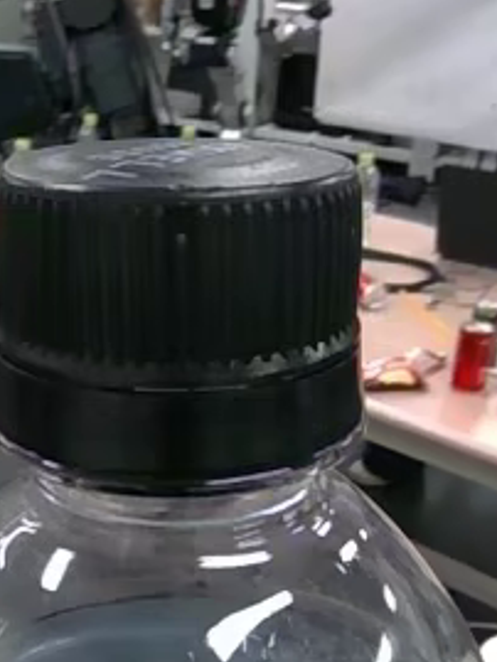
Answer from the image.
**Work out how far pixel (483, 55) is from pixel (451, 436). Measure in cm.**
About 511.4 cm, straight-line.

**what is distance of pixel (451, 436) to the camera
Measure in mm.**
The camera is 1355 mm from pixel (451, 436).

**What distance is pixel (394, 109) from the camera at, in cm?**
The camera is 641.1 cm from pixel (394, 109).

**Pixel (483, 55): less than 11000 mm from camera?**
Yes.

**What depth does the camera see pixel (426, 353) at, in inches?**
Its depth is about 63.4 in.

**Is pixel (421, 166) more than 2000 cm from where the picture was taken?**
No.

